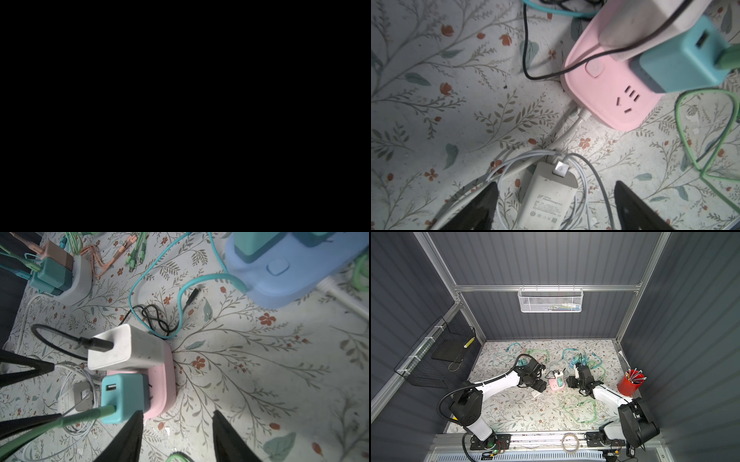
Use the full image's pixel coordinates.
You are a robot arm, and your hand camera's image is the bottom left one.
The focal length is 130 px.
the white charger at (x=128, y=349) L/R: Left.
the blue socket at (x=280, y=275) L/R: Right.
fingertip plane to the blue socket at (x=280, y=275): 7.2 centimeters.
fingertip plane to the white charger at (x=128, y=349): 3.3 centimeters.
